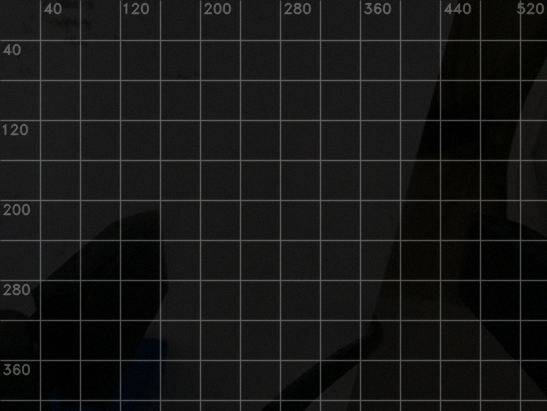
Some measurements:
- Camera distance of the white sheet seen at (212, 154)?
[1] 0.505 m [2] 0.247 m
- 2
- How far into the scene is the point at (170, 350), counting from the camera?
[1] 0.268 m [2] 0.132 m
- 1
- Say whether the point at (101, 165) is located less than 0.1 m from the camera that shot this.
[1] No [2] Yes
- 1
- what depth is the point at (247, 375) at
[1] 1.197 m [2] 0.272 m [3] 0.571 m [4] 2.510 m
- 2
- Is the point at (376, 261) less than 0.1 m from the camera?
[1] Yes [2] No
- 2
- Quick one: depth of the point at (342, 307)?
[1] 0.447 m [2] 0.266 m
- 2
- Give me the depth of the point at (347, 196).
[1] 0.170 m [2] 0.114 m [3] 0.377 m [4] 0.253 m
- 4
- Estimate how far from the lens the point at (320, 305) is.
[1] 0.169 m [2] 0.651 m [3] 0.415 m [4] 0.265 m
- 4
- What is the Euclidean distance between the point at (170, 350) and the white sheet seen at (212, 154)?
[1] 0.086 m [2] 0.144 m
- 2
